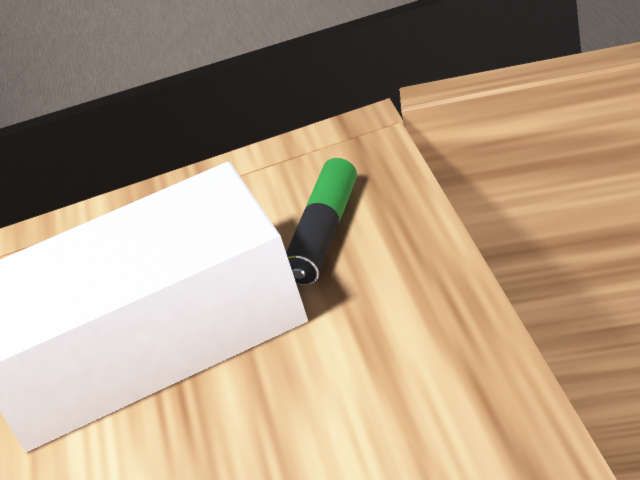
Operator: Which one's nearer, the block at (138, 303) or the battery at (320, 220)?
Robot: the block
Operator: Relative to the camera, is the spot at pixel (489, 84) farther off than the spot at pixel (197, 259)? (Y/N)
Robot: Y
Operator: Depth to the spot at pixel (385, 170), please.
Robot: 33.3 centimeters
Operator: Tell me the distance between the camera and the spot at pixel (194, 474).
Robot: 25.9 centimeters
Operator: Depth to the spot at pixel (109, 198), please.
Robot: 35.5 centimeters
